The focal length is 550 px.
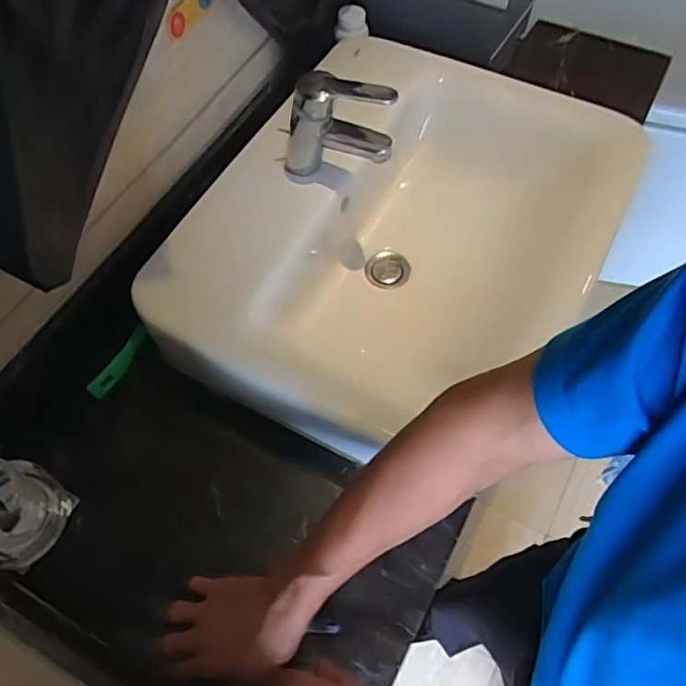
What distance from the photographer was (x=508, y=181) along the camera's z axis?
72.7cm

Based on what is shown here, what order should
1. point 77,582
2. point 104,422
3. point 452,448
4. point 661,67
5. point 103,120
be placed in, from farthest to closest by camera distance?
1. point 661,67
2. point 104,422
3. point 77,582
4. point 103,120
5. point 452,448

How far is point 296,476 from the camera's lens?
606mm

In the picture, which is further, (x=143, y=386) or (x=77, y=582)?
(x=143, y=386)

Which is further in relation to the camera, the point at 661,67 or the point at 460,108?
the point at 661,67

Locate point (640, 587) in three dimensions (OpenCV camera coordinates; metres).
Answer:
(0.139, 0.115, 0.262)

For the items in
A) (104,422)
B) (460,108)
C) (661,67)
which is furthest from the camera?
(661,67)

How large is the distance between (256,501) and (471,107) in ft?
1.882

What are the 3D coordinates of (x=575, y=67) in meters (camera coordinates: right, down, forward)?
(0.350, -0.415, 0.880)

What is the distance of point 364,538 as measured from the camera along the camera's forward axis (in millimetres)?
415

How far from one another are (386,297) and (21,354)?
0.450m

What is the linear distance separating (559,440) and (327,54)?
0.696 metres

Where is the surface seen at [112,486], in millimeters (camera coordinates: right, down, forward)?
(-260, 162, 604)

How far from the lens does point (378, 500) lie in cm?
40.8

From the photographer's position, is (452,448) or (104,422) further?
(104,422)

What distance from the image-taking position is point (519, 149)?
2.321 feet

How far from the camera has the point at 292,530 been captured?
0.577 meters

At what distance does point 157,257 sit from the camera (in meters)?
0.615

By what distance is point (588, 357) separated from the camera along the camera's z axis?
303 mm

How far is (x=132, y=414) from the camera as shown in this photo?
0.639 metres

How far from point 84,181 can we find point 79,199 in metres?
0.015

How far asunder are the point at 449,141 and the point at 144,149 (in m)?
0.413

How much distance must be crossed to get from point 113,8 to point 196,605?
19.64 inches
